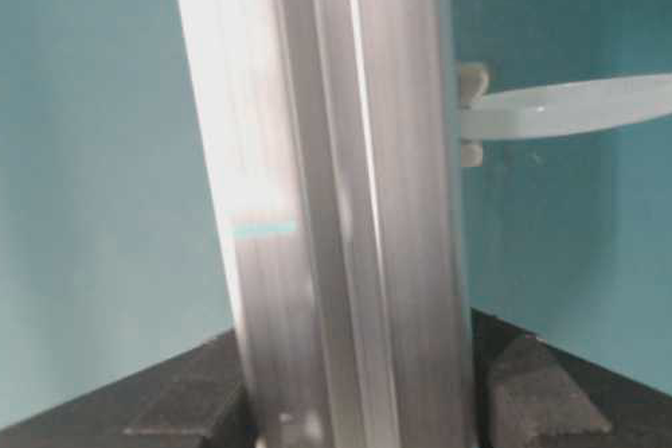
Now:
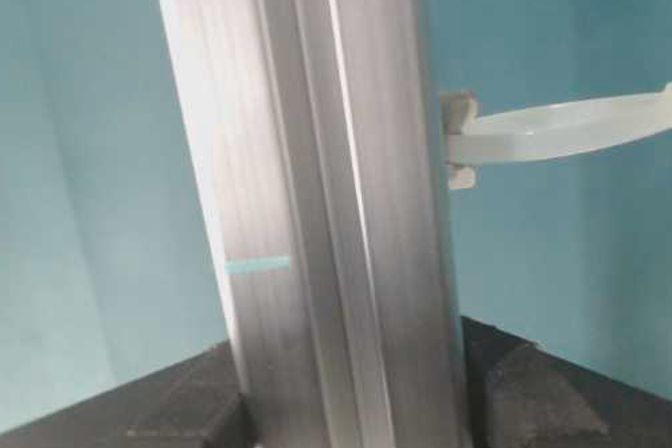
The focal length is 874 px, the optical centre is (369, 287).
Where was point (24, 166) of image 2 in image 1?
out of view
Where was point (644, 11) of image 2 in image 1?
out of view
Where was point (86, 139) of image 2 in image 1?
out of view
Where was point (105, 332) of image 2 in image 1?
out of view
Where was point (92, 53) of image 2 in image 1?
out of view
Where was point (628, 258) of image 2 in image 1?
out of view
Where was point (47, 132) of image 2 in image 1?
out of view
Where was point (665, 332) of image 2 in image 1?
out of view
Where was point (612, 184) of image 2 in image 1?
out of view
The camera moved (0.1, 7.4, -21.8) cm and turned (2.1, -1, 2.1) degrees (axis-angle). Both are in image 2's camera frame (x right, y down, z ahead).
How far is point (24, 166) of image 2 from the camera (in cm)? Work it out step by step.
In image 1: out of view, so can't triangulate
Depth by eye ≈ 46.0 cm
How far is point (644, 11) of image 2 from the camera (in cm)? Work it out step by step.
In image 1: out of view, so can't triangulate
Depth by eye ≈ 42.1 cm
